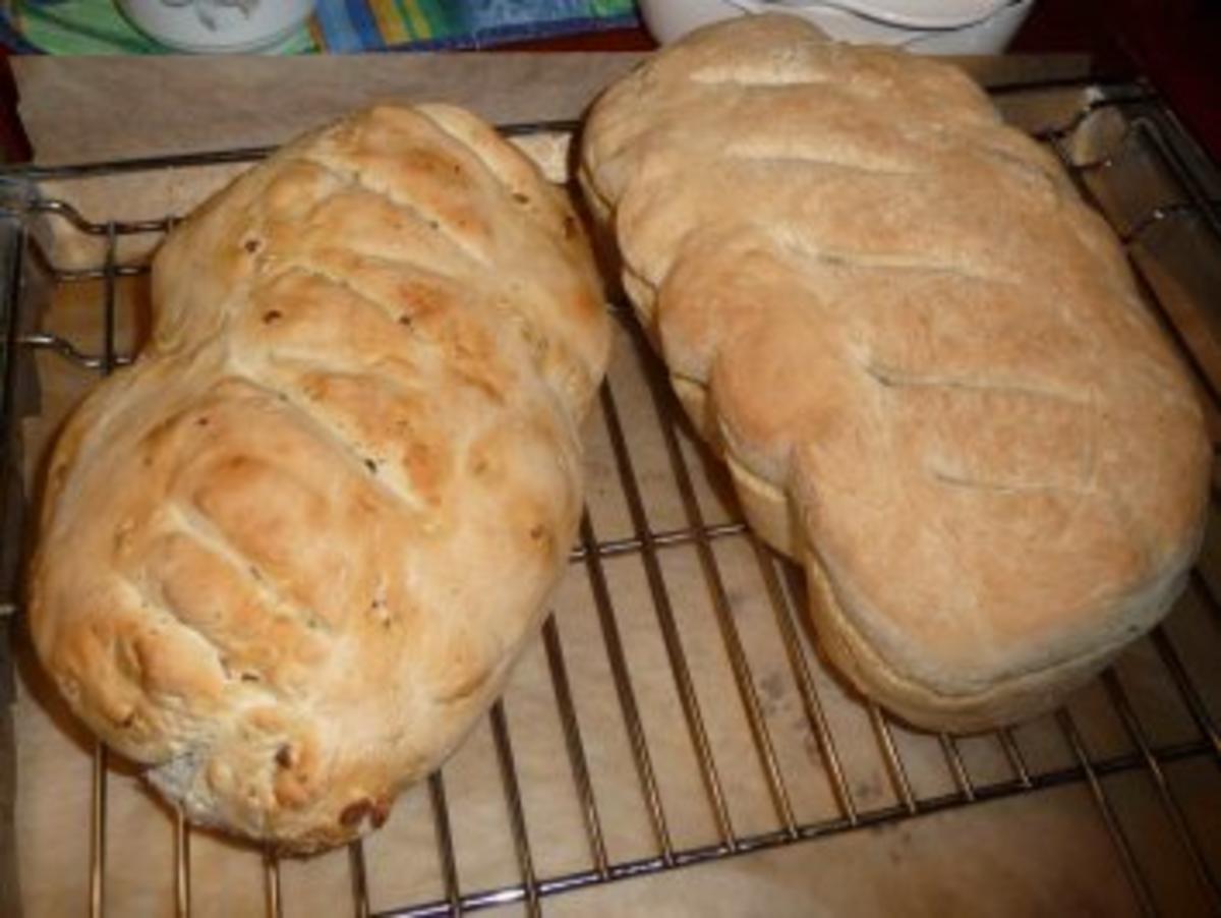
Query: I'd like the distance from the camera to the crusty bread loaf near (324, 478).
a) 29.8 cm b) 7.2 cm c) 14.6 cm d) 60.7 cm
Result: d
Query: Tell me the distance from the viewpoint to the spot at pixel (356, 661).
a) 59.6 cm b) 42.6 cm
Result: a
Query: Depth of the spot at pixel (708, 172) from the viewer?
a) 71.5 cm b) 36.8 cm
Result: a
